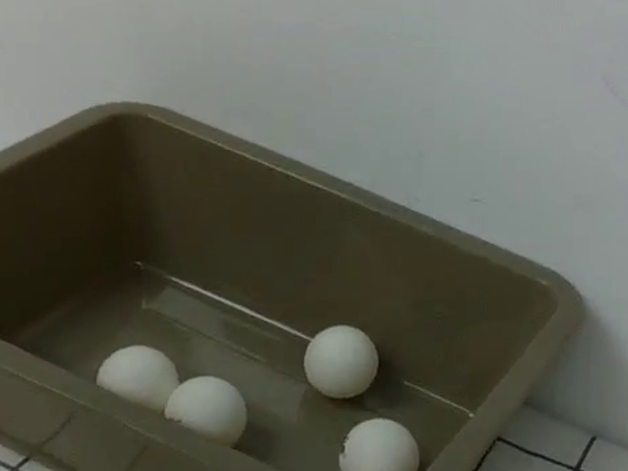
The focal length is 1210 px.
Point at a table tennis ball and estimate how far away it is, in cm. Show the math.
Pixel: (343, 359)
Opposite edges: (304, 361), (378, 361)
Span in the image = 378 - 304 = 74 px
True span: about 4.0 cm
Depth = focal length * true span / span in the image = 1210 * 4.0 / 74 = 65.4 cm
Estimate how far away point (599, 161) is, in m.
0.592
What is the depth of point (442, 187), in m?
0.644
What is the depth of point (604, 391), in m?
0.670
